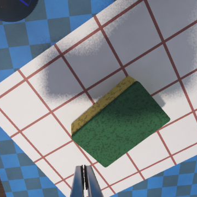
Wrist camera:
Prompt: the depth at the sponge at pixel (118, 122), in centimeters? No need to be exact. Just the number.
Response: 20

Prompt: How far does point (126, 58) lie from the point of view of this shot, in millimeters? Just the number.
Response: 211

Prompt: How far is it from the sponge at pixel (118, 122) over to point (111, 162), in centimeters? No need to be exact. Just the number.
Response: 6

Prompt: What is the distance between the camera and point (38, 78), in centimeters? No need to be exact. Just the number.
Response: 20

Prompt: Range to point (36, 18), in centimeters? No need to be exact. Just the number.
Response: 18

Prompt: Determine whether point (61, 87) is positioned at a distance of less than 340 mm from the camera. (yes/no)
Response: Yes.

